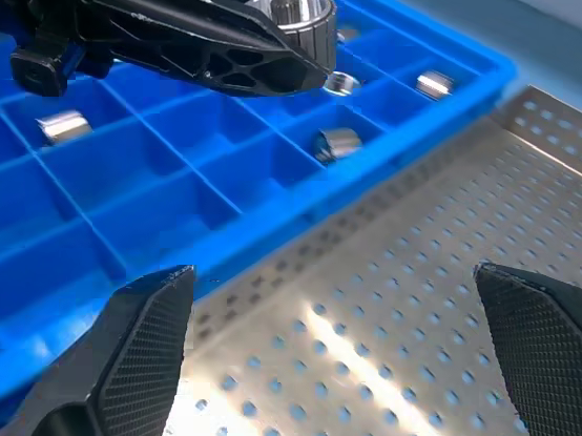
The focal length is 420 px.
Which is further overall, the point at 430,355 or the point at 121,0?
the point at 430,355

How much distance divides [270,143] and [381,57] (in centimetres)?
16.9

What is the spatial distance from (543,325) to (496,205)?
257 millimetres

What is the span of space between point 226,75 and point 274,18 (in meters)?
0.03

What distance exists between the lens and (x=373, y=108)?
0.32 meters

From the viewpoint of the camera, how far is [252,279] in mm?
194

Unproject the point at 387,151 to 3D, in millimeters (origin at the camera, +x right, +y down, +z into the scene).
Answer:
(53, -37, 232)

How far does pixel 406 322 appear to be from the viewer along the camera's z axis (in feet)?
0.76

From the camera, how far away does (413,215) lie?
0.28 meters

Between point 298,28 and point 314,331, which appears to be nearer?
point 298,28

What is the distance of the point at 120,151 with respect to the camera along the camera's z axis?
24.5cm

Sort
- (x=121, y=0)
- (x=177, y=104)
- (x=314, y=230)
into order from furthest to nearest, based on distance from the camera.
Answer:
(x=177, y=104), (x=314, y=230), (x=121, y=0)

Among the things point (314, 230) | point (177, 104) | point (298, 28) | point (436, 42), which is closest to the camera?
point (298, 28)

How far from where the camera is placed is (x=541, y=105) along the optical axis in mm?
336

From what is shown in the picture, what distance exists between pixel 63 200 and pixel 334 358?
161 mm

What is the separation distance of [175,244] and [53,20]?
12.7 cm

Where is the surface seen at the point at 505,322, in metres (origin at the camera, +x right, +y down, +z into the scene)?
(0.047, 0.023, 0.089)

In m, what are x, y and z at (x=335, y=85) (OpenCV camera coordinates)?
(0.033, -0.100, 0.315)

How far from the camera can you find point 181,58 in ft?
0.48

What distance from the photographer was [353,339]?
218 millimetres

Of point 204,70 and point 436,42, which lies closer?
point 204,70

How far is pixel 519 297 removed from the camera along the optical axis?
8.4 centimetres

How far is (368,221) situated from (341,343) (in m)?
0.08
